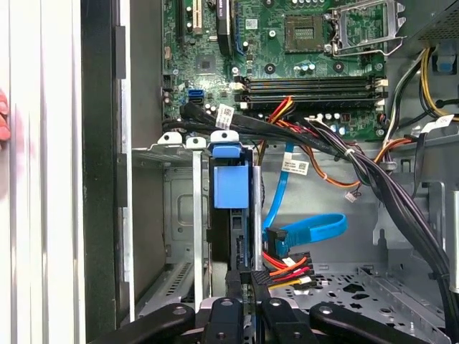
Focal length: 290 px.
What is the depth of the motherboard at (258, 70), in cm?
32.0
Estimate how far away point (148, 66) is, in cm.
26.1
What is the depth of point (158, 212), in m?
0.304
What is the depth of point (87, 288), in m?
0.163
